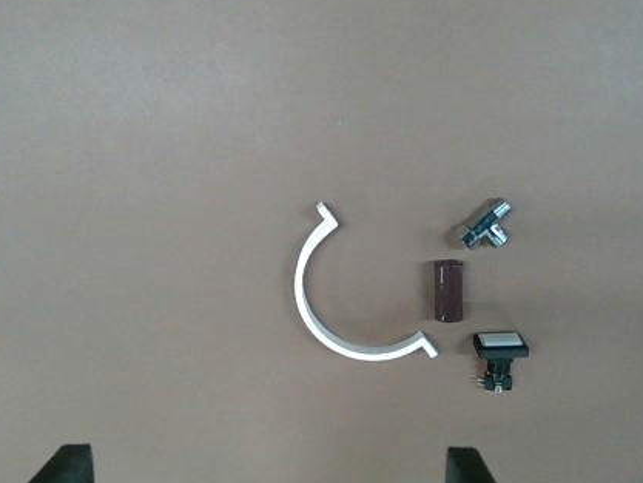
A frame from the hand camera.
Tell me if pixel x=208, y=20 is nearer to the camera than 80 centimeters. Yes.
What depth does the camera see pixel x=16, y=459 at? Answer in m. 0.680
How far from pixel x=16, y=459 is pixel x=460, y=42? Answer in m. 0.672
